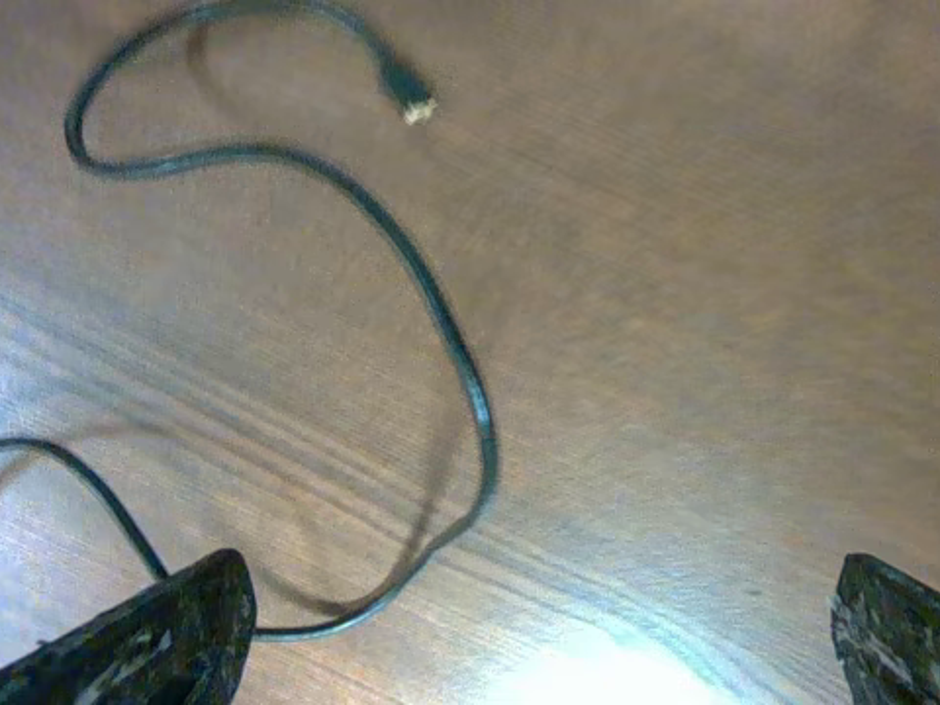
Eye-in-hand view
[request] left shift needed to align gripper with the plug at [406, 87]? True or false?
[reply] True.
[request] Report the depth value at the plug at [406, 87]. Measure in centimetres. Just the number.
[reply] 29.5
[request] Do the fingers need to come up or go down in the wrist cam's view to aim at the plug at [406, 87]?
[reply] up
